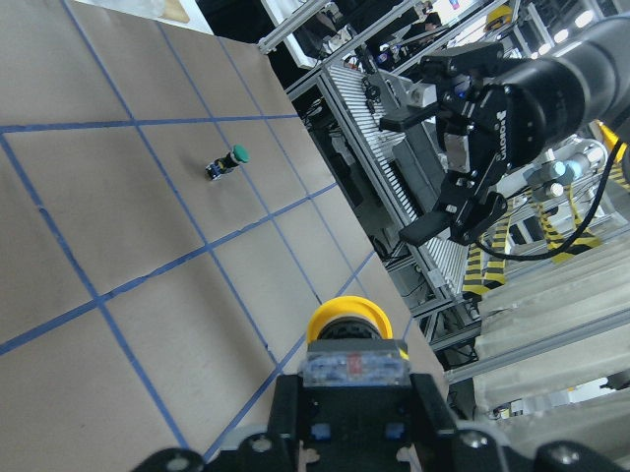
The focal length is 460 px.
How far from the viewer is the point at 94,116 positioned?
686mm

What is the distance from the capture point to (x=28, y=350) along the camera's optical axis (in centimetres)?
46.3

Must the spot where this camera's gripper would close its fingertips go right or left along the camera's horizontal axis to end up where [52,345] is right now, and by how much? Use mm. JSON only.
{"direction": "left", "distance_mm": 295}

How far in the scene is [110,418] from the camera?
1.646ft

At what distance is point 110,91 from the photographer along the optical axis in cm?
74.2

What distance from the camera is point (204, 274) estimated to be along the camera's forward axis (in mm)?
733

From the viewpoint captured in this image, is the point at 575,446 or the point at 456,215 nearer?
the point at 575,446

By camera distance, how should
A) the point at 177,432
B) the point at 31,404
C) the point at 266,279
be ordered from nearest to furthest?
the point at 31,404, the point at 177,432, the point at 266,279

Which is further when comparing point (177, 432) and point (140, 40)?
point (140, 40)

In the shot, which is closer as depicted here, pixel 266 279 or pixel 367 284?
pixel 266 279

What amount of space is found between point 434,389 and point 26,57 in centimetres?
72.0

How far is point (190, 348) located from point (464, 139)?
18.83 inches

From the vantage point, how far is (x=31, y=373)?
0.456m

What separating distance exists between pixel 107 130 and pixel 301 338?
0.496 m

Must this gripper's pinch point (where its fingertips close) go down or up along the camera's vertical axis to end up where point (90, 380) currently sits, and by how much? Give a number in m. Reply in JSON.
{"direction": "down", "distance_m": 0.100}

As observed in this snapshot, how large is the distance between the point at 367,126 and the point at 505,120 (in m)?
1.818

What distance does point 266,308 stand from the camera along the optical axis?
82.8cm

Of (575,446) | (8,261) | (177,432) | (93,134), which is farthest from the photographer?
(93,134)

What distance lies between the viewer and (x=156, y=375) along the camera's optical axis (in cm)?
57.4

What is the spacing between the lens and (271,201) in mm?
1021

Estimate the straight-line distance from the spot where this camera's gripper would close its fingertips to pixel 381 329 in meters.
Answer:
0.049

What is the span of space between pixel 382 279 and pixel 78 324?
96.7 cm

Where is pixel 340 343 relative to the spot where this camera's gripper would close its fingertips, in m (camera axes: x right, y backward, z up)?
(-0.004, -0.008, 0.018)

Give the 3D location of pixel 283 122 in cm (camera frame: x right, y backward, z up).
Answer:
(-9.8, -128.3, 32.4)

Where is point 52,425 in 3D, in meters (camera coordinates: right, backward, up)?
(-0.262, -0.450, -0.186)

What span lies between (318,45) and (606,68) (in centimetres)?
189.0

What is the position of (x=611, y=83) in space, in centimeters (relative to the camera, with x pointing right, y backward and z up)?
(24.2, -37.4, 12.8)
